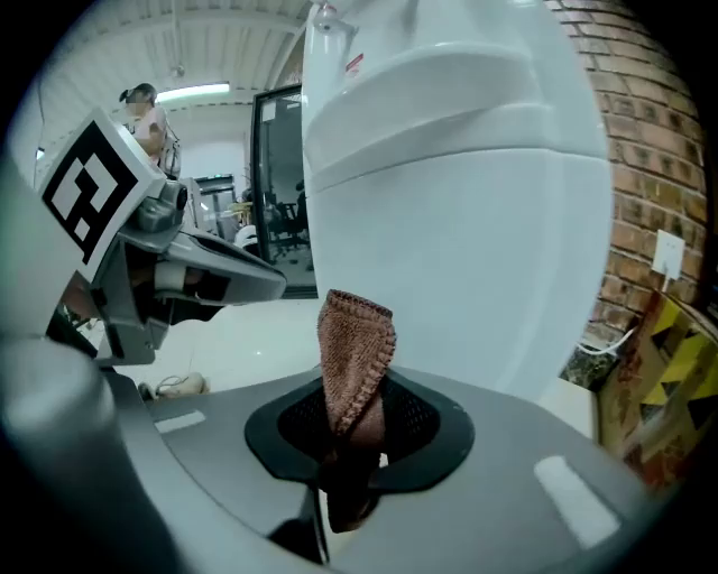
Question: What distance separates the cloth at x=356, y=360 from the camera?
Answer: 7.0 centimetres

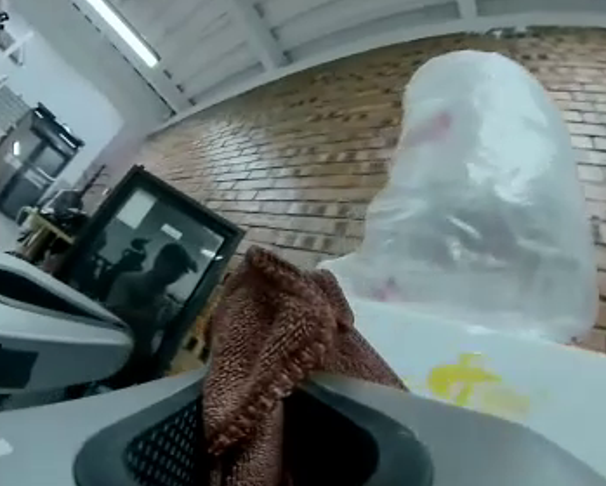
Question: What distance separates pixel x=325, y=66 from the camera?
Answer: 149.9 centimetres

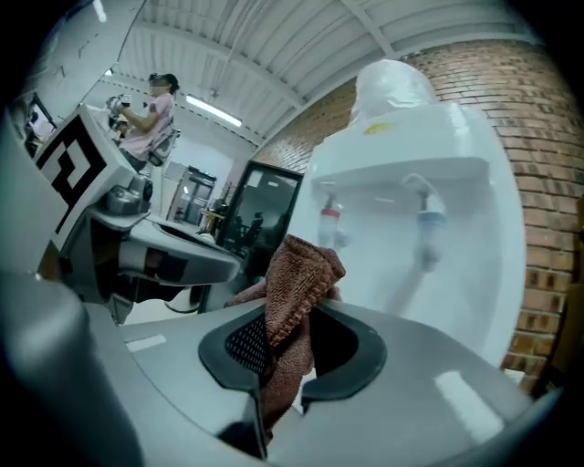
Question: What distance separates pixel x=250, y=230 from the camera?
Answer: 75.3 centimetres

